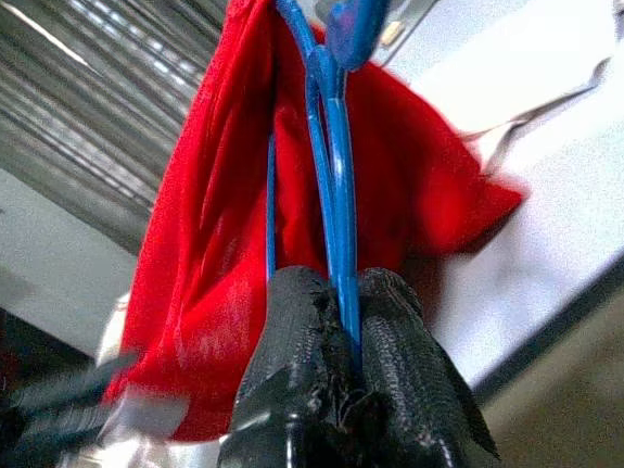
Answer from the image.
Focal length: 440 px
Q: The point at column 545, row 343 from the point at column 575, row 200, distance? Answer in cm.
A: Around 8.3 centimetres.
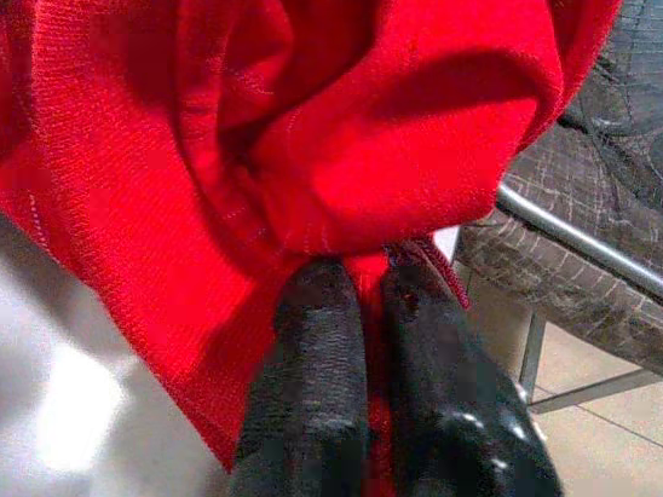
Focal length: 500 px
Q: The point at column 418, row 119 from the point at column 543, row 220, distance? Answer in cm.
A: Around 57.2 centimetres.
